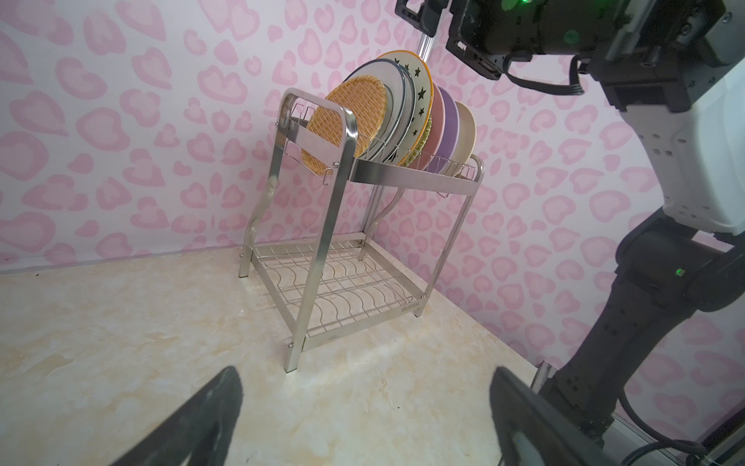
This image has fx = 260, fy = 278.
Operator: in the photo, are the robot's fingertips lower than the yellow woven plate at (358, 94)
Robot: yes
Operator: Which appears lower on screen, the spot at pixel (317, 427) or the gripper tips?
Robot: the spot at pixel (317, 427)
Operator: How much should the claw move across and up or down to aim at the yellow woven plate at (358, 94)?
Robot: left by 9 mm; up by 84 mm
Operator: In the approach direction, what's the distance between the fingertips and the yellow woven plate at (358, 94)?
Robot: ~426 mm
